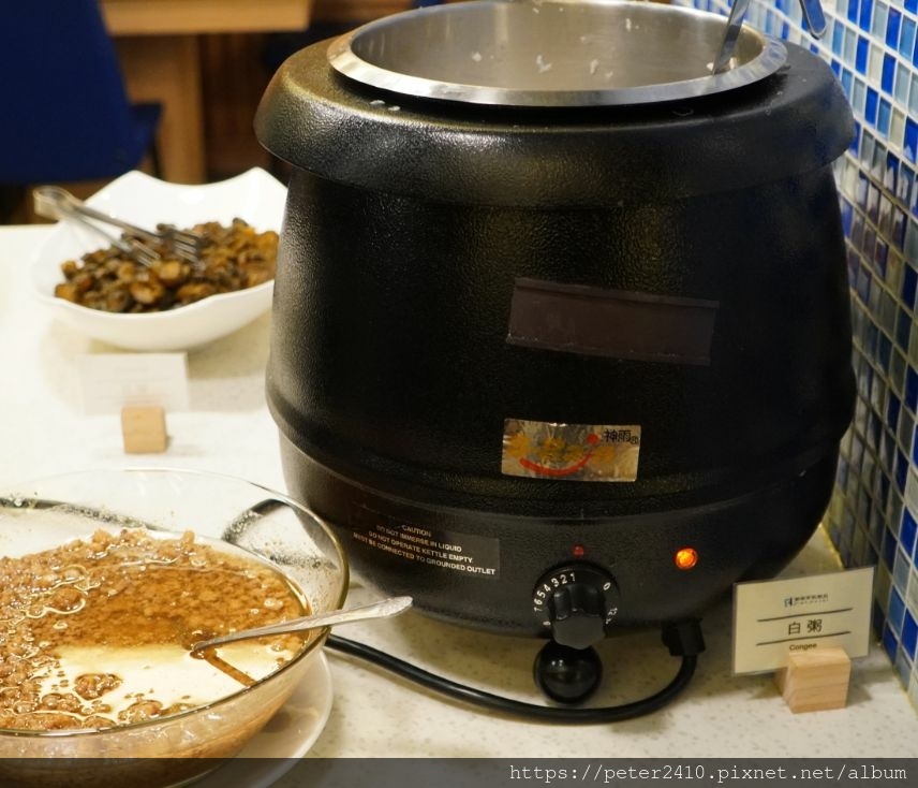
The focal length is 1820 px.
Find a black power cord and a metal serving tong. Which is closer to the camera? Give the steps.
Black power cord: at (674, 640), depth ≈ 102.4 cm
Metal serving tong: at (131, 235), depth ≈ 152.3 cm
Comparison: 102.4 < 152.3
Closer to the camera: black power cord
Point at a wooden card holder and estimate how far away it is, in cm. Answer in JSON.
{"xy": [815, 680], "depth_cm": 100.5}
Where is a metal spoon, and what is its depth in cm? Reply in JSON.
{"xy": [313, 623], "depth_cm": 94.7}
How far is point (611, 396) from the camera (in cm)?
91.8
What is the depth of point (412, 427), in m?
0.947
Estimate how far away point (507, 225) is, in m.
0.900
